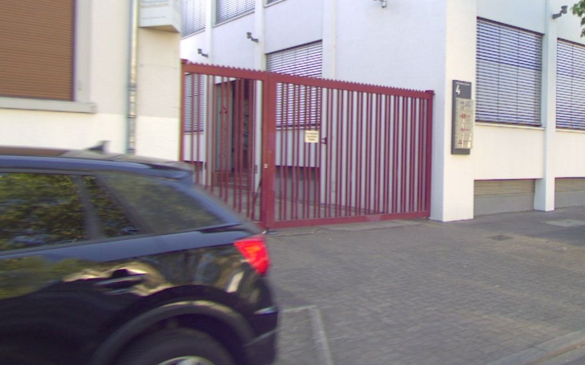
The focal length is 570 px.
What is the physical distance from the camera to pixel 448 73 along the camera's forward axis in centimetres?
1129

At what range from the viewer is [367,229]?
33.1 feet

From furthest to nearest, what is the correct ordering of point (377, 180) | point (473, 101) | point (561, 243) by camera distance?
point (473, 101)
point (377, 180)
point (561, 243)

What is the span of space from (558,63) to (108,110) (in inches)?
424

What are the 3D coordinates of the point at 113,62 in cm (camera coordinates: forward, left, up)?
(797, 237, 157)

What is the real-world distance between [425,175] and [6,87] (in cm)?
786

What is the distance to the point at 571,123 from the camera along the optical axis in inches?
556

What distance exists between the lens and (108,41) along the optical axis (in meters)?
7.93

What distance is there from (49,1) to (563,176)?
1238 cm

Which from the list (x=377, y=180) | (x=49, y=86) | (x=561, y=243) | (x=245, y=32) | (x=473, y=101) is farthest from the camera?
(x=245, y=32)

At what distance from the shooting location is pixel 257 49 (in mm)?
17991

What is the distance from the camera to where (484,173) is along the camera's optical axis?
40.0 feet

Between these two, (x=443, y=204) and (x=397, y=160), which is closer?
(x=443, y=204)

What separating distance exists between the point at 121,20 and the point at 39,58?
3.74 ft

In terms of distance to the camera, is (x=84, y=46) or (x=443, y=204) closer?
(x=84, y=46)

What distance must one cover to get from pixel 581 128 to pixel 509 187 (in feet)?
10.3

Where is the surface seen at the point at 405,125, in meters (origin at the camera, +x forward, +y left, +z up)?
(11.23, -2.30, 1.10)

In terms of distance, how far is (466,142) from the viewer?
11.6 metres

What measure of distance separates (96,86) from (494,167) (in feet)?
27.8

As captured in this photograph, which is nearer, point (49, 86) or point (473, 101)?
point (49, 86)

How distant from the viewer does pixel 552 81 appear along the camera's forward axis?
43.5ft

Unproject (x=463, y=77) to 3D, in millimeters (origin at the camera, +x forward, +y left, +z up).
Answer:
(11569, -3642, 2150)

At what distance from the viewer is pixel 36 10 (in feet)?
24.5
